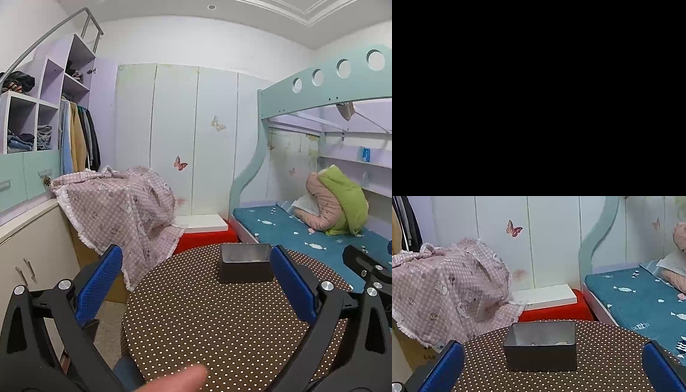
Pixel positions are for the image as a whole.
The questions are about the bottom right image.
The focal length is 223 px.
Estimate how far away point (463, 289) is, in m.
1.056
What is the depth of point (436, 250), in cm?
132.2
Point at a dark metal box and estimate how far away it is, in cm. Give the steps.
Location: (540, 345)
Edge pixels: (502, 348), (576, 345)
Span in pixels = √((576 - 502)² + (348 - 345)²) = 74 px
Physical span ≈ 14.2 cm
Distance from the camera = focal length · physical span / span in pixels = 223 · 14.2 / 74 = 42.8 cm
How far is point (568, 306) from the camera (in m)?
1.503
